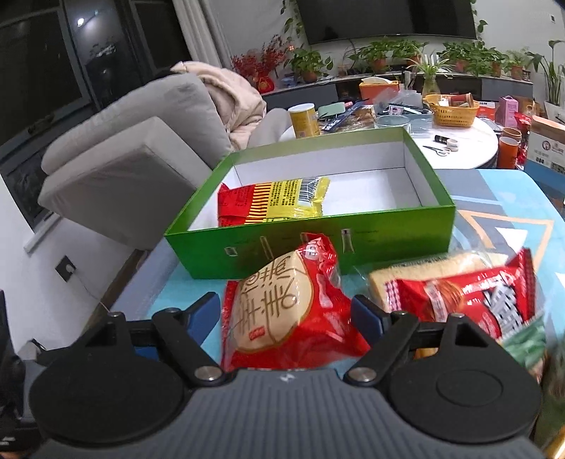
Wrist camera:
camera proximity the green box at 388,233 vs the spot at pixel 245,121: green box at 388,233
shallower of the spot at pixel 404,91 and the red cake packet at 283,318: red cake packet at 283,318
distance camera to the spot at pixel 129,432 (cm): 3.1
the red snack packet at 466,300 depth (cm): 12.4
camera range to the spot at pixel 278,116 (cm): 90.9
